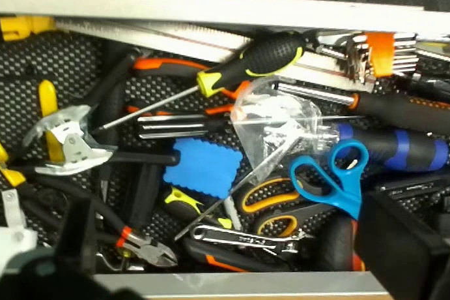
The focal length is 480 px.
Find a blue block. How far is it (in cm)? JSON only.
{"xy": [204, 173], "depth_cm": 43.5}
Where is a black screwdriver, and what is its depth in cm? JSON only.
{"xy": [413, 186], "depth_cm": 47.4}
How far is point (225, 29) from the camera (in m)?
0.409
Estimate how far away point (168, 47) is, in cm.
40.9
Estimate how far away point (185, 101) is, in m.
0.434
